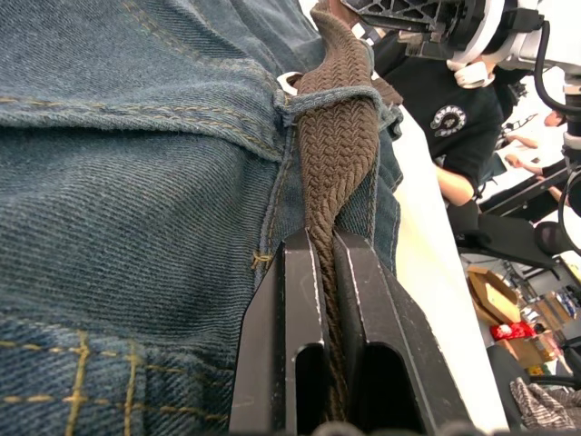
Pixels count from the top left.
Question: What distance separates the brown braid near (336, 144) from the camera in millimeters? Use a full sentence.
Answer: As far as I can tell, the brown braid near (336, 144) is 107 mm from the camera.

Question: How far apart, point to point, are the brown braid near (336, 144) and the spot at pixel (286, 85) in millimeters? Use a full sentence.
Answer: The direct distance between the brown braid near (336, 144) and the spot at pixel (286, 85) works out to 52 mm.

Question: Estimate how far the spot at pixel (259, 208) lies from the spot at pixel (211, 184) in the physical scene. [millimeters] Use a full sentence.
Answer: The direct distance between the spot at pixel (211, 184) and the spot at pixel (259, 208) works out to 24 mm.

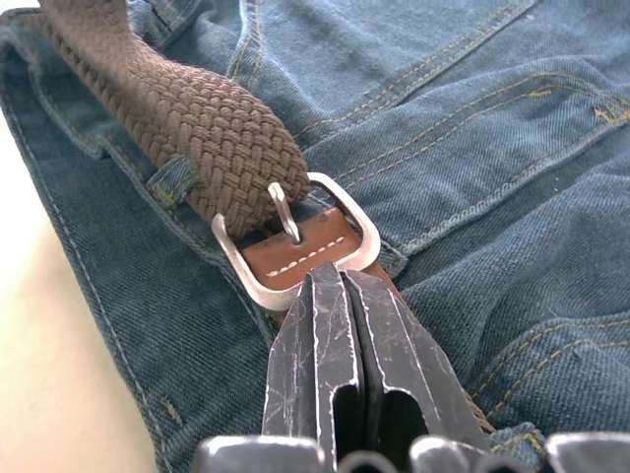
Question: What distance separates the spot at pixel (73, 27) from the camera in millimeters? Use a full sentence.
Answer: As far as I can tell, the spot at pixel (73, 27) is 131 mm from the camera.

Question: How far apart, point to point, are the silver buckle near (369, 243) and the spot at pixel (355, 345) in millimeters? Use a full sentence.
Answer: The direct distance between the silver buckle near (369, 243) and the spot at pixel (355, 345) works out to 45 mm.

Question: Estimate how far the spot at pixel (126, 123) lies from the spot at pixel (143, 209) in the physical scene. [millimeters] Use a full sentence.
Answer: The direct distance between the spot at pixel (143, 209) and the spot at pixel (126, 123) works out to 30 mm.

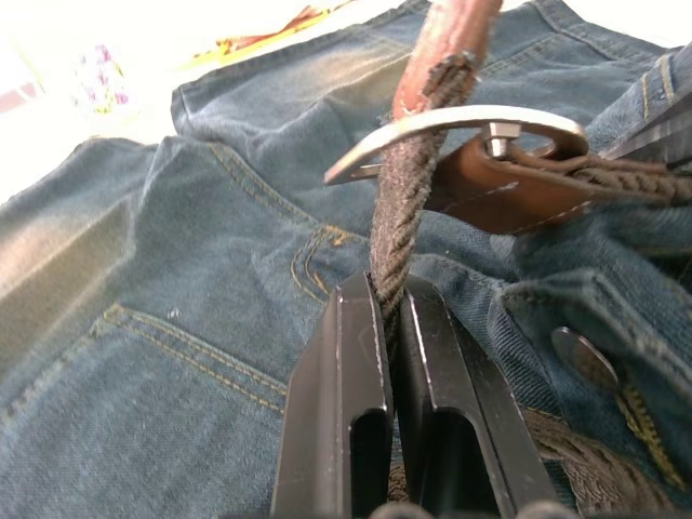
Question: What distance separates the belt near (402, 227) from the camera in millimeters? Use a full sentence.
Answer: As far as I can tell, the belt near (402, 227) is 75 mm from the camera.

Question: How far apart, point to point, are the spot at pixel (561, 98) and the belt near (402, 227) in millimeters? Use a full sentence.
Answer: The direct distance between the spot at pixel (561, 98) and the belt near (402, 227) works out to 228 mm.

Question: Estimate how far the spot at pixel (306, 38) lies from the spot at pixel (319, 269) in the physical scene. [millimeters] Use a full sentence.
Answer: The direct distance between the spot at pixel (319, 269) and the spot at pixel (306, 38) works out to 370 mm.

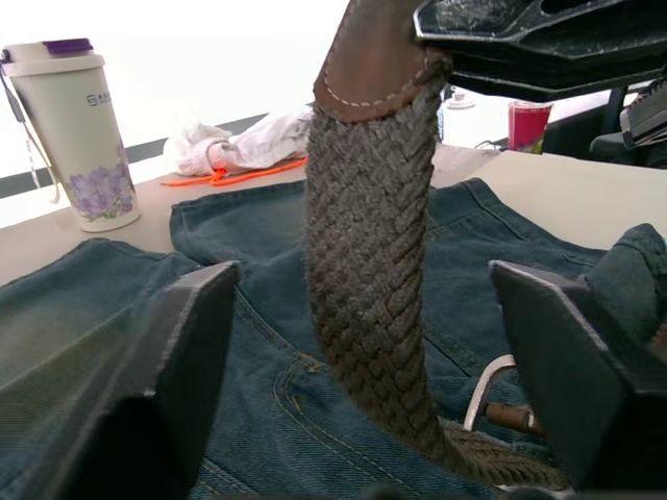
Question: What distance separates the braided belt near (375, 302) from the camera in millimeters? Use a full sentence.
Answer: As far as I can tell, the braided belt near (375, 302) is 89 mm from the camera.

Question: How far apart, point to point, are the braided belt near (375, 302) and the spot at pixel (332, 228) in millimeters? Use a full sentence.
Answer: The direct distance between the braided belt near (375, 302) and the spot at pixel (332, 228) works out to 20 mm.

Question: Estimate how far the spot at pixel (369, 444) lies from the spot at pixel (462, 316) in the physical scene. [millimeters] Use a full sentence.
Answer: The direct distance between the spot at pixel (462, 316) and the spot at pixel (369, 444) works out to 115 mm.

